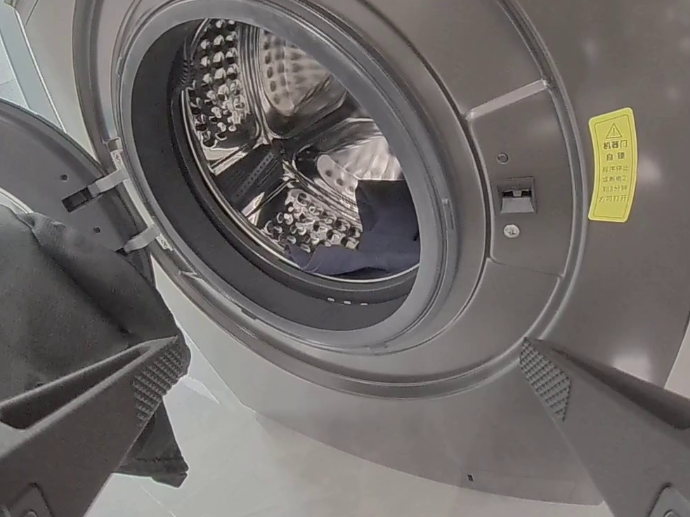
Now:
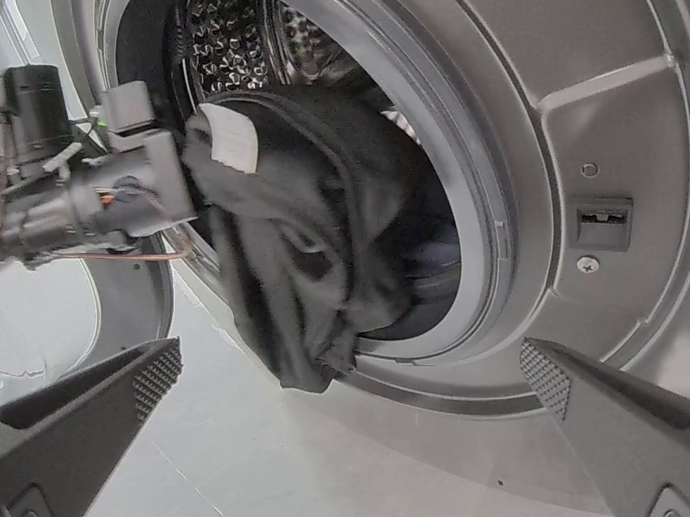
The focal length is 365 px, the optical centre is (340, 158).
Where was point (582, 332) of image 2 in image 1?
[521, 293]
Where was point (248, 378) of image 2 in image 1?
[220, 403]
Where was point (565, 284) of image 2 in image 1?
[498, 249]
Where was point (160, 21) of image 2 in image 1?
[171, 56]
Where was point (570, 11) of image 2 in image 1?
[481, 55]
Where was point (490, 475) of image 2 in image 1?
[460, 471]
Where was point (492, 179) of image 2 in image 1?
[438, 169]
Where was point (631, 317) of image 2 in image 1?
[551, 272]
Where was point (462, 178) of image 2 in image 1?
[417, 168]
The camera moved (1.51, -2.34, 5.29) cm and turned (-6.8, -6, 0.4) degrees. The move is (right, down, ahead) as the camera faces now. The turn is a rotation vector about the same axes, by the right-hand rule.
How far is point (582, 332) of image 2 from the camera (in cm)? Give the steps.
Same point in image 1: (521, 293)
Lens distortion: too large to triangulate
Depth by eye ≈ 13.4 cm
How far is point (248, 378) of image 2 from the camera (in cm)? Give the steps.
Same point in image 1: (220, 403)
Lens distortion: too large to triangulate
Depth by eye ≈ 64.1 cm
